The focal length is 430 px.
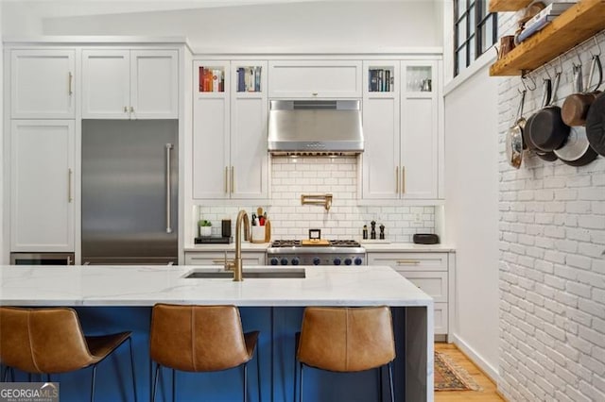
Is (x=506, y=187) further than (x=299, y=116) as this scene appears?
No

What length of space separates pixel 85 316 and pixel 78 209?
2091 millimetres

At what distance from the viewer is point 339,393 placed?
2.38 metres

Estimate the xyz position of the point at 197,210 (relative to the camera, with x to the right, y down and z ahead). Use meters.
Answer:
(-1.16, 0.11, 4.69)

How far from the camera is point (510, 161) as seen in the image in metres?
2.77

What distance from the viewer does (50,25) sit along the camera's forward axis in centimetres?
479

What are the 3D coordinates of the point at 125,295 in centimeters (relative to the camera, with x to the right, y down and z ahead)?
(-86, 46, 206)

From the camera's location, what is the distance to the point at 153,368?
238cm

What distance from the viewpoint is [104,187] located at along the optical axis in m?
4.14

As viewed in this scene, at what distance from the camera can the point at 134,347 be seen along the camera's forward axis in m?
2.37

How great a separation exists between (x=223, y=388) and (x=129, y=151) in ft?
8.66

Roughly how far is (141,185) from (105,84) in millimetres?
1068

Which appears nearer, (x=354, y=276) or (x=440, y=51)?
(x=354, y=276)

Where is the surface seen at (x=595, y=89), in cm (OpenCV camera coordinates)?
(139, -53, 203)

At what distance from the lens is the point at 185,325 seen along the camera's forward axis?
1925 millimetres

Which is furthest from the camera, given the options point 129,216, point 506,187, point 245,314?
point 129,216

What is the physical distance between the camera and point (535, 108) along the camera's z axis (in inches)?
102

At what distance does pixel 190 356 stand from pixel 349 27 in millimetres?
4088

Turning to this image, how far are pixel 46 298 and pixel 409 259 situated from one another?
310 cm

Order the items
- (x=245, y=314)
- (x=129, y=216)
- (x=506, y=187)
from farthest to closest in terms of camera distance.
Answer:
(x=129, y=216) > (x=506, y=187) > (x=245, y=314)

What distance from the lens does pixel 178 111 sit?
4164 mm

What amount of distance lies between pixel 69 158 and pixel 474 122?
3.79 metres
